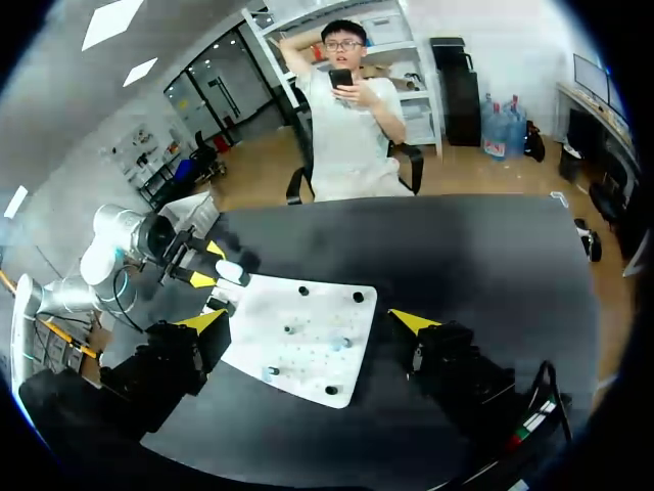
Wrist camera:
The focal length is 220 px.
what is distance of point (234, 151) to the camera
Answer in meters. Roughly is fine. 3.92 m
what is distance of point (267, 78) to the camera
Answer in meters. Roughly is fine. 2.95 m
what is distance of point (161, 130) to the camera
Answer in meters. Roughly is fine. 3.45 m
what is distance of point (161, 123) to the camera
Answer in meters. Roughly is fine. 3.41 m
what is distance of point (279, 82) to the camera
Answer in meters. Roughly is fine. 2.98 m
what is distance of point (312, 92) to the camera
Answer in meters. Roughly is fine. 0.83 m
